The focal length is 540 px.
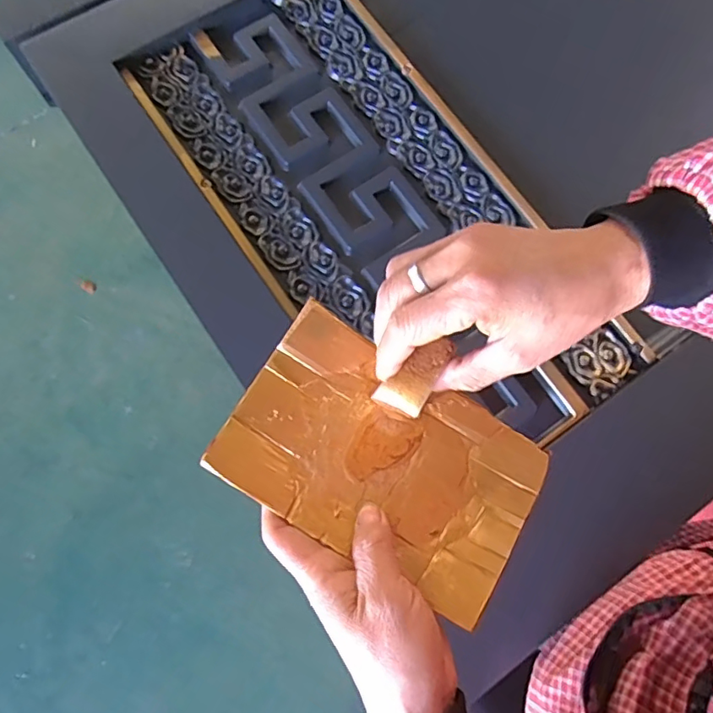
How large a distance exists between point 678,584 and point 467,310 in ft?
1.00

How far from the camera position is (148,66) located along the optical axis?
0.57 metres

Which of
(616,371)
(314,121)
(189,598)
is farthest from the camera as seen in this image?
(189,598)

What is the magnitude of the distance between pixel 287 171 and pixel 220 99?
0.11 meters

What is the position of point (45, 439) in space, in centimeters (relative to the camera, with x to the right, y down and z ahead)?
(-67.0, 17.9, 116.1)

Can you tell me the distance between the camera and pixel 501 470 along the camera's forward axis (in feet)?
1.01

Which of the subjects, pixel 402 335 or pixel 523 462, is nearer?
pixel 402 335

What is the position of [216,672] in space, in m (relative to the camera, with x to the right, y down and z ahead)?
(-0.282, 0.638, 1.088)

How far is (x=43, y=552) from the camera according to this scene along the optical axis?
1.13m

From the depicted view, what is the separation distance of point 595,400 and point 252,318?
1.078 feet

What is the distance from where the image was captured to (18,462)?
3.767ft

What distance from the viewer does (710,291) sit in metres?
0.25

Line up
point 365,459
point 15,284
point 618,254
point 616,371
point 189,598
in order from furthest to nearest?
1. point 15,284
2. point 189,598
3. point 616,371
4. point 365,459
5. point 618,254

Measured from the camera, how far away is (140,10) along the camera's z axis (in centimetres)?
57.8

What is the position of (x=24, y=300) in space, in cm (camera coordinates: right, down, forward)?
(-77.5, -13.1, 125.8)

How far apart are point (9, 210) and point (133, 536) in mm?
825

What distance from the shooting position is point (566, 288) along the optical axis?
0.24m

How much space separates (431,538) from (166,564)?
1.03 meters

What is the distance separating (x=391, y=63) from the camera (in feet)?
1.92

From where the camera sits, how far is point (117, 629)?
110.1 cm

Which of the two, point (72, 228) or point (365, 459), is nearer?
point (365, 459)

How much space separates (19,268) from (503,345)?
1.34 metres

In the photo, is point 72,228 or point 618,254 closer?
point 618,254
